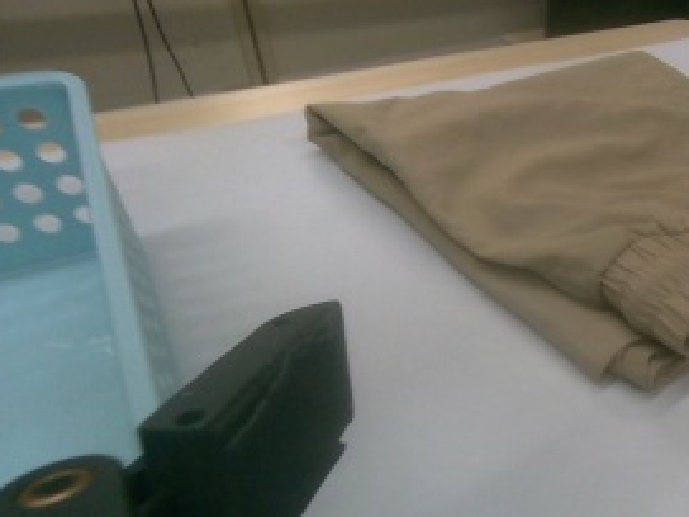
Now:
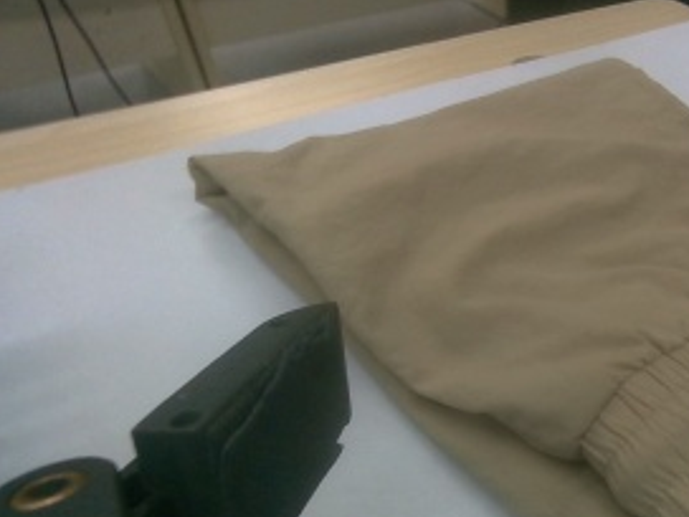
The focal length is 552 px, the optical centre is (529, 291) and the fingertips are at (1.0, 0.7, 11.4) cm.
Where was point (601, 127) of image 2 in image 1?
[625, 97]
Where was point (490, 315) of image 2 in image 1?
[535, 207]
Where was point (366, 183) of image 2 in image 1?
[440, 120]
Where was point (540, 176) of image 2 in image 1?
[575, 126]
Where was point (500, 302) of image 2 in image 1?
[542, 201]
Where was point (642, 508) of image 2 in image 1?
[645, 317]
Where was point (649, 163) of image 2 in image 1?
[663, 121]
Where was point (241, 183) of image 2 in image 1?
[347, 118]
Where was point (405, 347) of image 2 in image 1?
[470, 227]
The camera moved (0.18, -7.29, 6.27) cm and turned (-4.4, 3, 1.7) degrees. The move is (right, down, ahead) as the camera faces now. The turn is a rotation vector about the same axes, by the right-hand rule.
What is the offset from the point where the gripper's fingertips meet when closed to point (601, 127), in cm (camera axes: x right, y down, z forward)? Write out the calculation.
In image 1: (625, 97)
Lens distortion: small
Corrected for the turn = (625, 97) rotated by (4.4, -3, -1.7) degrees = (591, 47)
Parallax in y = 47 - 127 = -80 px
Pixels from centre = 47 - 291 = -244 px
Depth = (focal length * move down - pixels from centre * move ahead) / parallax = (552 * (-7.29) - (-244) * 6.27) / (-80) = (-4024.08 - (-1529.88)) / (-80) = -2494.2 / (-80) = 31.2 cm
Right of the camera = (x - centre x) * depth / focal length = (601 - 529) * 31.2 / 552 = 4.1 cm
Down from the camera = (y - centre y) * depth / focal length = (127 - 291) * 31.2 / 552 = -9.3 cm
From the fingertips = (right, down, depth) - fingertips = (4.1, -9.3, 31.2) - (1.0, 0.7, 11.4) = (3.1, -10.0, 19.8) cm
Between the fingers? no
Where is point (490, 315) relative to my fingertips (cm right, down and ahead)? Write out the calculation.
In image 1: (535, 207)
Lens distortion: small
Corrected for the turn = (535, 207) rotated by (4.4, -3, -1.7) degrees = (503, 163)
Parallax in y = 163 - 315 = -152 px
Pixels from centre = 163 - 291 = -128 px
Depth = (focal length * move down - pixels from centre * move ahead) / parallax = (552 * (-7.29) - (-128) * 6.27) / (-152) = (-4024.08 - (-802.56)) / (-152) = -3221.52 / (-152) = 21.2 cm
Right of the camera = (x - centre x) * depth / focal length = (490 - 529) * 21.2 / 552 = -1.5 cm
Down from the camera = (y - centre y) * depth / focal length = (315 - 291) * 21.2 / 552 = 0.9 cm
From the fingertips = (right, down, depth) - fingertips = (-1.5, 0.9, 21.2) - (1.0, 0.7, 11.4) = (-2.5, 0.2, 9.8) cm
Between the fingers? no
